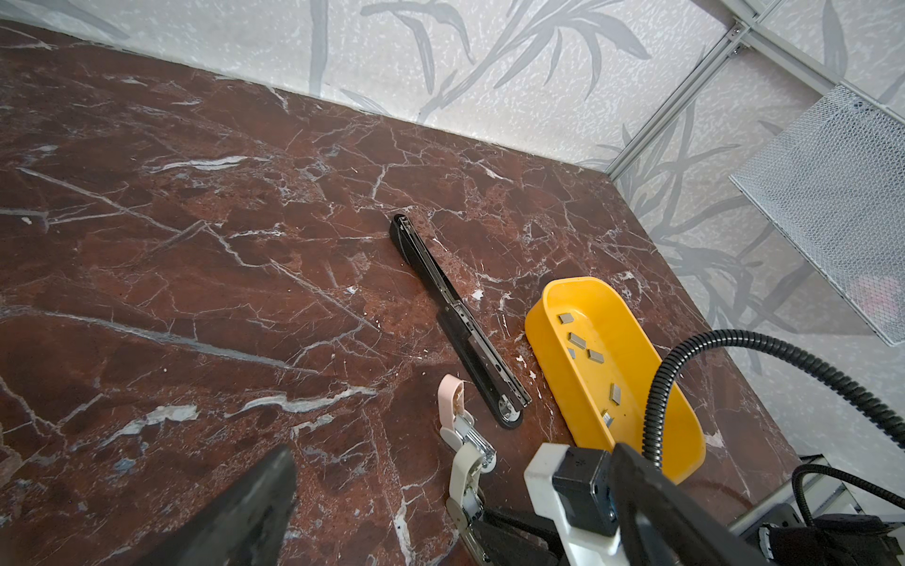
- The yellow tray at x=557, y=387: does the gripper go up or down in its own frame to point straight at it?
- Down.
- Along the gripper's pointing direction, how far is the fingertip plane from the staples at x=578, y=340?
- 32.4 centimeters.
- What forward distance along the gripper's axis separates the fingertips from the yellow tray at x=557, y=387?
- 23.4 centimeters.
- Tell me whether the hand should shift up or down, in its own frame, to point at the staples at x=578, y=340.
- Down.
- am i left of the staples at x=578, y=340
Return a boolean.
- True
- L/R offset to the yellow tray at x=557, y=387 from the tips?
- Right by 13.6 centimeters.
